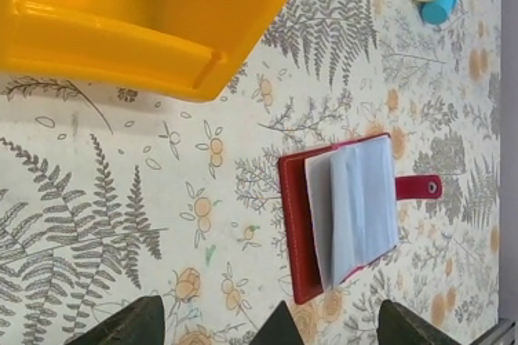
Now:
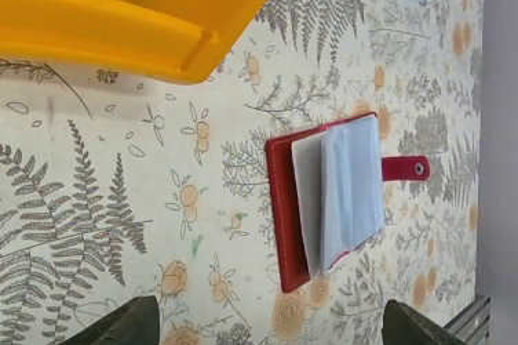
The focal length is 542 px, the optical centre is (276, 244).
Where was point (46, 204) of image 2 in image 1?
[68, 210]
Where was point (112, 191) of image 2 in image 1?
[130, 199]
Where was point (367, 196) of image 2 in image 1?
[380, 213]
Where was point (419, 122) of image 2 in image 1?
[435, 143]
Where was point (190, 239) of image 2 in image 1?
[204, 248]
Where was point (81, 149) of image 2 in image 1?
[102, 161]
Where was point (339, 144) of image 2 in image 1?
[351, 162]
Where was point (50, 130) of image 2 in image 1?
[74, 142]
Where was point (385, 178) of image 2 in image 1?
[399, 197]
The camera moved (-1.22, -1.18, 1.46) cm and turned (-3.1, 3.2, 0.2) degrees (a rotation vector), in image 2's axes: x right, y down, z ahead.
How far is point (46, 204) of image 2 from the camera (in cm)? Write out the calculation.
Same point in image 1: (68, 210)
Lens distortion: small
With the camera's turn undone = (68, 210) rotated by (3.1, -3.2, -0.2) degrees = (31, 180)
Shift in y = 180 − 204 = -24 px
Pixels from centre = 180 − 244 = -64 px
Depth = (focal length × move down − pixels from centre × move ahead) / shift = (542 × (-1.18) − (-64) × 1.46) / (-24) = (-639.56 − (-93.44)) / (-24) = -546.12 / (-24) = 22.8 cm
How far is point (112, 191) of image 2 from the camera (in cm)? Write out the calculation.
Same point in image 1: (130, 199)
Lens distortion: small
With the camera's turn undone = (130, 199) rotated by (3.1, -3.2, -0.2) degrees = (96, 169)
Shift in y = 169 − 191 = -22 px
Pixels from centre = 169 − 244 = -75 px
Depth = (focal length × move down − pixels from centre × move ahead) / shift = (542 × (-1.18) − (-75) × 1.46) / (-22) = (-639.56 − (-109.5)) / (-22) = -530.06 / (-22) = 24.1 cm
